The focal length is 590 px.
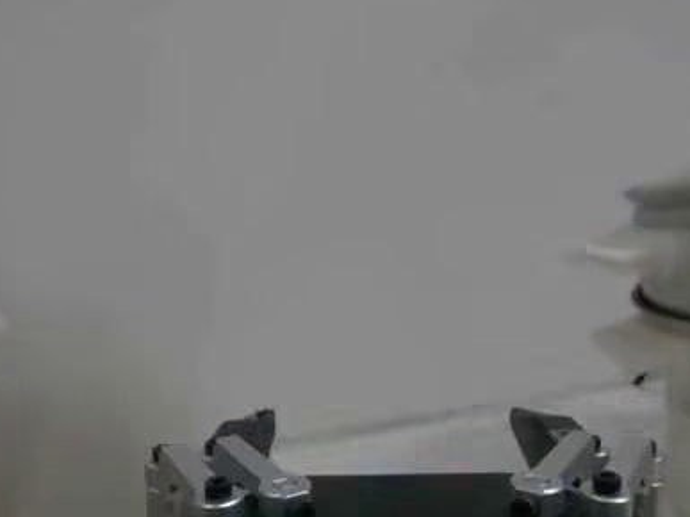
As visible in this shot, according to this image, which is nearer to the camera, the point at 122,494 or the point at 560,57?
the point at 560,57

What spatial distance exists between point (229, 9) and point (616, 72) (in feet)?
1.326

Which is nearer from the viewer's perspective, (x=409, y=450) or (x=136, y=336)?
(x=409, y=450)

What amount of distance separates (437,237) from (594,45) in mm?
254

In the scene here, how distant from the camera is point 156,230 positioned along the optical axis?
2.090 feet

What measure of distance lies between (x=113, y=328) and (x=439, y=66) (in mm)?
449

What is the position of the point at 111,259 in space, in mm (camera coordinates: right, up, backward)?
(-252, -1, -641)

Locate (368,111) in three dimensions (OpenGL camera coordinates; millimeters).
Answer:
(25, 153, -617)

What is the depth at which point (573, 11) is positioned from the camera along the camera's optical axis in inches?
23.57

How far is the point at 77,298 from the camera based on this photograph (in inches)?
25.45

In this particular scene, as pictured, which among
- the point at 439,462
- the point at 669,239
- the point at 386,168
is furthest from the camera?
the point at 386,168

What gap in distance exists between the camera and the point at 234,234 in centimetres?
63.5

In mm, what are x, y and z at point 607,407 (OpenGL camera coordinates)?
(267, -152, -581)

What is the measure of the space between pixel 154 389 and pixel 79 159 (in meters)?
0.260

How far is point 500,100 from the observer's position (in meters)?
0.611

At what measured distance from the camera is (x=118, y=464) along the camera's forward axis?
66.1 centimetres

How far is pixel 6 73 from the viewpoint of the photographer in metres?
0.624

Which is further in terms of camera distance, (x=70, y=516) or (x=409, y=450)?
(x=70, y=516)

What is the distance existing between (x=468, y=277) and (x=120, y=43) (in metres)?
0.437

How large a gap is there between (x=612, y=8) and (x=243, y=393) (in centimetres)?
56.3

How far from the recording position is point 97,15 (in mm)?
615

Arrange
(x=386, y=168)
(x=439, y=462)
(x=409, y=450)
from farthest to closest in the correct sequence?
(x=386, y=168), (x=409, y=450), (x=439, y=462)

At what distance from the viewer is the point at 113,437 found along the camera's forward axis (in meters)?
0.658
